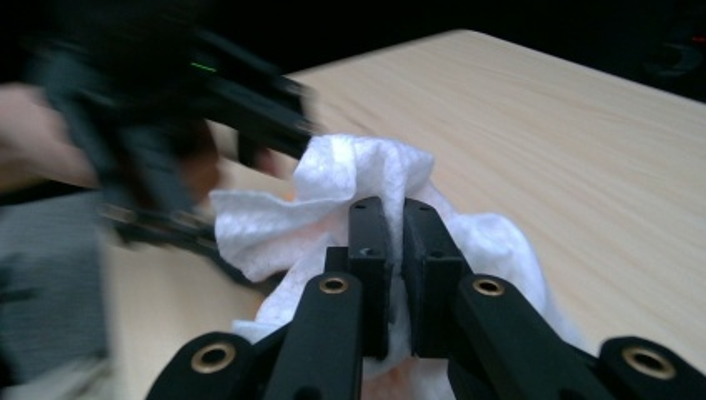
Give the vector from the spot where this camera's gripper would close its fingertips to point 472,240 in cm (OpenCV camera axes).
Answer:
(2.3, 0.4, -1.6)

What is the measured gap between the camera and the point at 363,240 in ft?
0.26

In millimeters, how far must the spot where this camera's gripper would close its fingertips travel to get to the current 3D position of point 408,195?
15

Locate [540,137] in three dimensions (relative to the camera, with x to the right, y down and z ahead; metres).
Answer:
(0.191, -0.063, 0.367)

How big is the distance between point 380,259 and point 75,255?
1.46 metres

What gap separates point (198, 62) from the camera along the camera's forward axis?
163 millimetres

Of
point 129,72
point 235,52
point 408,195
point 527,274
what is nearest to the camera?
point 527,274

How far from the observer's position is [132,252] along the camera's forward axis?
0.907 ft

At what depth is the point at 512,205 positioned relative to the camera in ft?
0.96

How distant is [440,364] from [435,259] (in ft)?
0.10

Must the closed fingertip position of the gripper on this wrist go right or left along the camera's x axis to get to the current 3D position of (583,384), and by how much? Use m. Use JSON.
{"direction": "right", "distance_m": 0.021}

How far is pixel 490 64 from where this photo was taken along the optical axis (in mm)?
513

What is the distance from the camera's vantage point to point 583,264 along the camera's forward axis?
24.7 centimetres

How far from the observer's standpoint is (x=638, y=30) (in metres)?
1.36

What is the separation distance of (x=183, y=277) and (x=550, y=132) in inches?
14.44

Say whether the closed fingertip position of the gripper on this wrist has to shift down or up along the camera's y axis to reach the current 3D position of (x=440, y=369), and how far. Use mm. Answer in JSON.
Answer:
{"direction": "down", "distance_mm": 33}

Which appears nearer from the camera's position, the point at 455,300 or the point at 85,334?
the point at 455,300

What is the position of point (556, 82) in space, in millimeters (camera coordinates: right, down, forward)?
(261, -150, 460)

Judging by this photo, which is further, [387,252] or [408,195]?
[408,195]

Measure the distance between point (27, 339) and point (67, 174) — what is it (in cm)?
114.3

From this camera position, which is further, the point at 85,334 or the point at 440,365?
the point at 85,334

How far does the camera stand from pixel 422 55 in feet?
1.80

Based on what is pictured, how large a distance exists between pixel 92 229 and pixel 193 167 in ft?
4.55

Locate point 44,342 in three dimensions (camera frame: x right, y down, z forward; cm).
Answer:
(-82.6, 38.2, 96.3)

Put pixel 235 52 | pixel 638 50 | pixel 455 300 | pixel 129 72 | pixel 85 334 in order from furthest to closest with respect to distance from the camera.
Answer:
1. pixel 638 50
2. pixel 85 334
3. pixel 235 52
4. pixel 129 72
5. pixel 455 300

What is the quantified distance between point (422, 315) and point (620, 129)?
1.336 ft

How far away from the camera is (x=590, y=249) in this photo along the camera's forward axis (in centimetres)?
25.6
